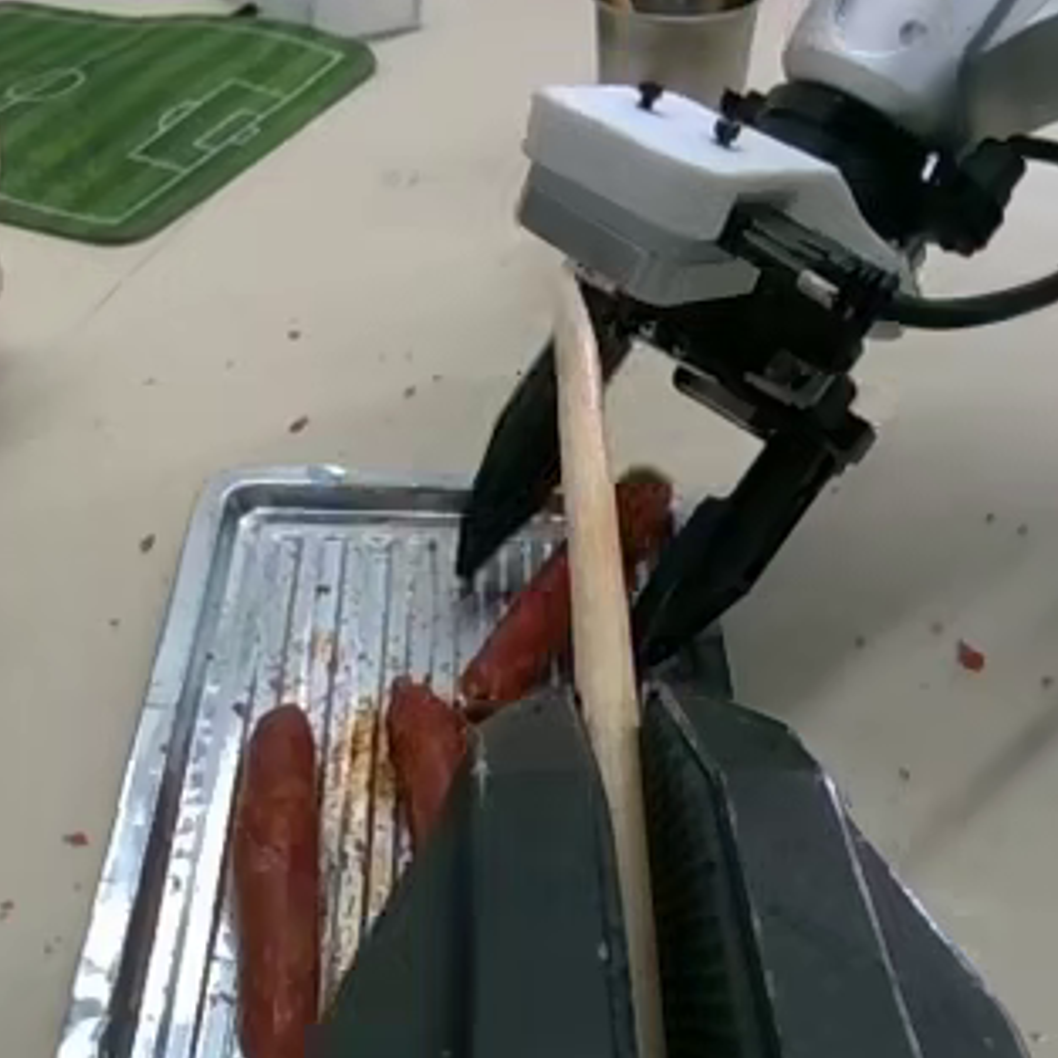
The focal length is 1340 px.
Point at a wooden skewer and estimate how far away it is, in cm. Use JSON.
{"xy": [583, 458], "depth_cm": 13.9}
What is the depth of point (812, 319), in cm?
27.5
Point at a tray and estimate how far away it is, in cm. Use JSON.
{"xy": [312, 579], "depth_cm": 36.4}
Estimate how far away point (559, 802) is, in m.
0.076
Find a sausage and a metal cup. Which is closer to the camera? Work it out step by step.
Sausage: pixel (275, 799), depth ≈ 28.6 cm
Metal cup: pixel (681, 38), depth ≈ 47.3 cm
Comparison: 28.6 < 47.3
Answer: sausage
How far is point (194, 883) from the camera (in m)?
0.286
